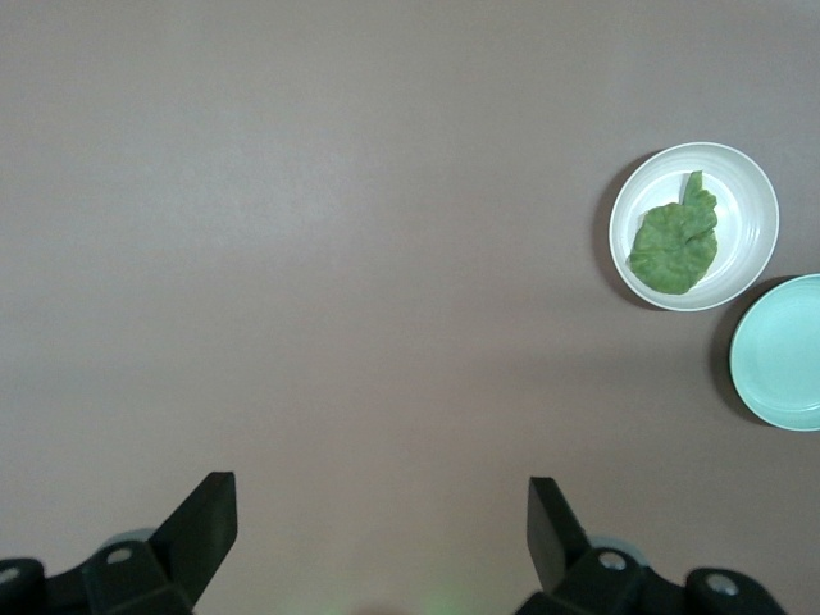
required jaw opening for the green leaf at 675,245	114 mm
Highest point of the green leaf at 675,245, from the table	24 mm
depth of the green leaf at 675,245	593 mm
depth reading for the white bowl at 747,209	587 mm
